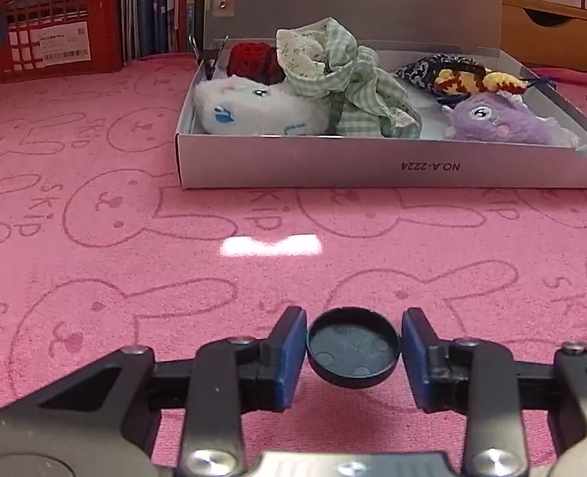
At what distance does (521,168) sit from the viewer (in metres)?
0.281

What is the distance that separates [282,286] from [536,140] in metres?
0.192

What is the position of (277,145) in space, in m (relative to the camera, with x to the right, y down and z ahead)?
(-0.009, -0.051, 0.265)

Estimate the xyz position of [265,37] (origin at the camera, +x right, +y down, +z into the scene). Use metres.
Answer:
(-0.032, -0.199, 0.454)

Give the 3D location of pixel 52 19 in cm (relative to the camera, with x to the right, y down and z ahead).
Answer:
(-26.1, -22.2, 42.6)

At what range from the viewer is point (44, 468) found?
0.058 meters

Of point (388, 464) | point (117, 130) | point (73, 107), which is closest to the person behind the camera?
point (388, 464)

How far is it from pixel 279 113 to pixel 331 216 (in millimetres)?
76

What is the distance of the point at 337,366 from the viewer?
151 millimetres

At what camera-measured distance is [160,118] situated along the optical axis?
366 millimetres

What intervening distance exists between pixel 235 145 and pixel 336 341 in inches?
5.64

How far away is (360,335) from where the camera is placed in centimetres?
16.3

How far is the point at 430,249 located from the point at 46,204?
0.738 ft

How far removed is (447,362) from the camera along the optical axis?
10.7 centimetres

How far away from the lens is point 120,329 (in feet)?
0.650

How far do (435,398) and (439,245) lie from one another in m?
0.152

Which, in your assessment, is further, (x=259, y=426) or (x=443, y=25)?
(x=443, y=25)

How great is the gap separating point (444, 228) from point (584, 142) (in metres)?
0.162

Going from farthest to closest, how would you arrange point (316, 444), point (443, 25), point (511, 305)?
point (443, 25) > point (511, 305) > point (316, 444)

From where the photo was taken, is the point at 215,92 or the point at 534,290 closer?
the point at 534,290

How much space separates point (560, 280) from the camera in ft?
0.731

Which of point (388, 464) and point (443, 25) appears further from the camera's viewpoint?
point (443, 25)

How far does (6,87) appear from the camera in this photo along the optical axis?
445 millimetres
